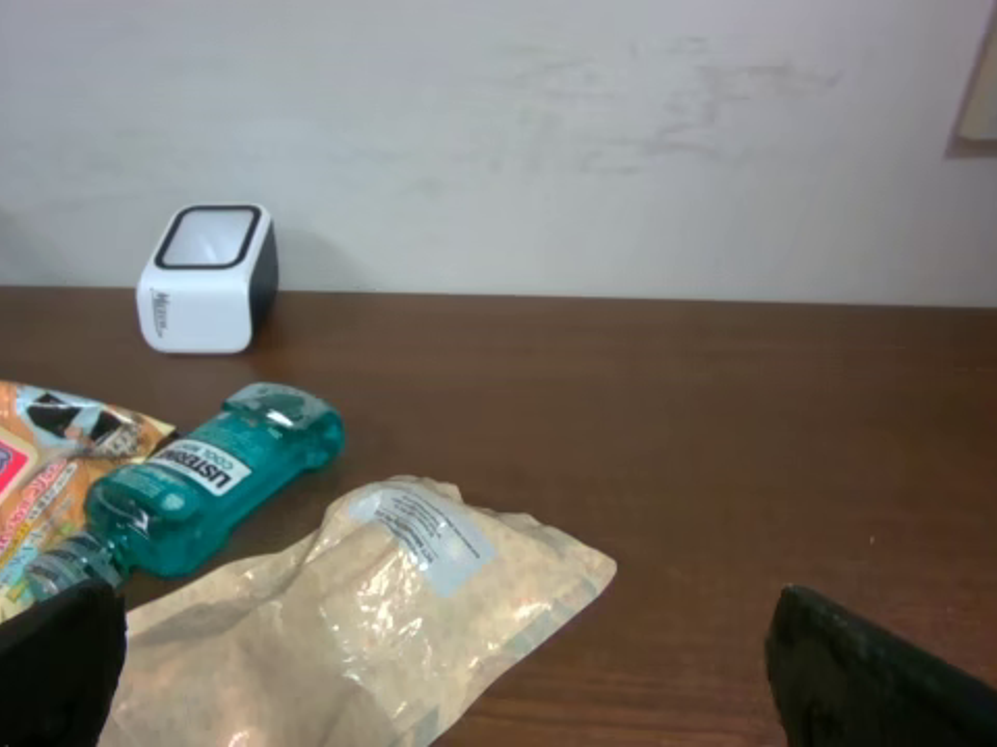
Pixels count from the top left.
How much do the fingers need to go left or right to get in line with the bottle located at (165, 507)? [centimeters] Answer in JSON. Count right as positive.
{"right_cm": -13.4}
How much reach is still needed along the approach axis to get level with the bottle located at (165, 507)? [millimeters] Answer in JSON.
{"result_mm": 193}
